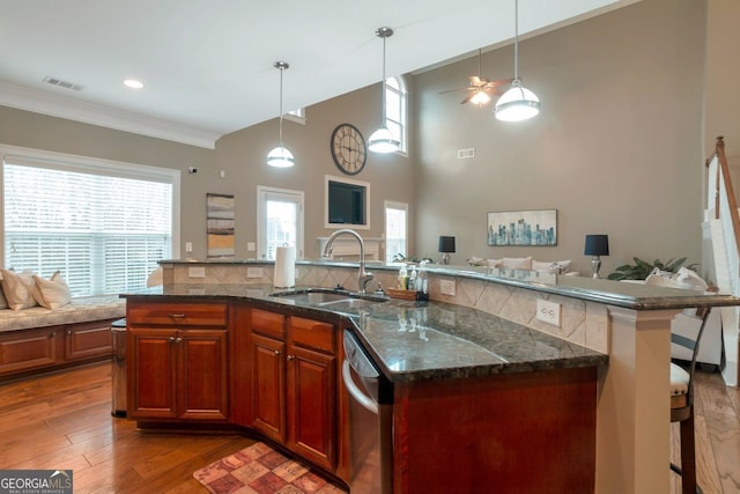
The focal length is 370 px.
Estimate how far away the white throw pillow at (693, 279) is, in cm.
348.4
